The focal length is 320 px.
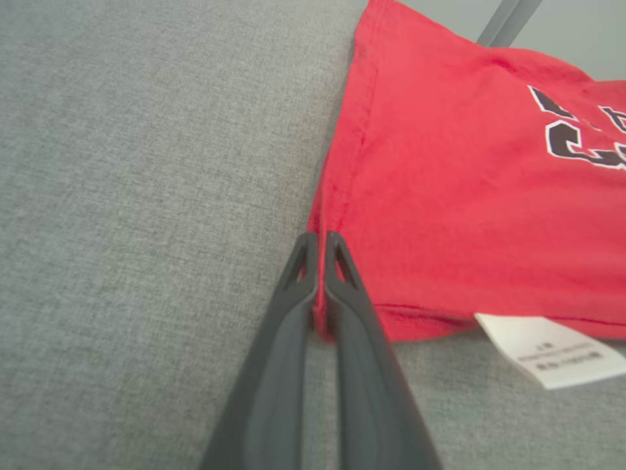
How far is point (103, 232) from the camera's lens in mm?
106

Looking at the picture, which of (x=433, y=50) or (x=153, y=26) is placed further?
(x=433, y=50)

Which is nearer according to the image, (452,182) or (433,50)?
(452,182)

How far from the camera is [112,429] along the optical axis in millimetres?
83

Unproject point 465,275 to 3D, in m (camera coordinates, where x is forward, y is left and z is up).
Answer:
(0.135, -0.064, -0.017)

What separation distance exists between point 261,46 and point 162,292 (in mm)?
160

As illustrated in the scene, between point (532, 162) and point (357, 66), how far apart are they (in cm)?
11.6

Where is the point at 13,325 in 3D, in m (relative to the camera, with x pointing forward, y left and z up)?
(0.088, 0.086, -0.026)

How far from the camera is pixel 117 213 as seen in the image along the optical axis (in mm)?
111

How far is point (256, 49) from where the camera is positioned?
18.5 cm

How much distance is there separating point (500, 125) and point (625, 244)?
90 mm

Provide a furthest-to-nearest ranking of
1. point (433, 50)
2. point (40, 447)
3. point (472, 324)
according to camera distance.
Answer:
point (433, 50) > point (472, 324) > point (40, 447)

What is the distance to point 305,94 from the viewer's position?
17.1cm

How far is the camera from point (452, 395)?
0.109 metres

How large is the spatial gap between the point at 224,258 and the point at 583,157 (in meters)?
0.213

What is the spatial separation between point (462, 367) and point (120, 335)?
0.373 ft

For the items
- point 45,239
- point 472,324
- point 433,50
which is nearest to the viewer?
point 45,239

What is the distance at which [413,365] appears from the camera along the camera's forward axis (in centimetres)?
11.1

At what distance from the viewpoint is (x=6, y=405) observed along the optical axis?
0.080m

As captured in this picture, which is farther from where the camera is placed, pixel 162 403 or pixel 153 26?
pixel 153 26

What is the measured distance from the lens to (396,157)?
16.0 centimetres

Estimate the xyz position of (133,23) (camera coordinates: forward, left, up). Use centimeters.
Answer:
(17.3, 10.2, 12.0)

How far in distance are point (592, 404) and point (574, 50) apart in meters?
0.729
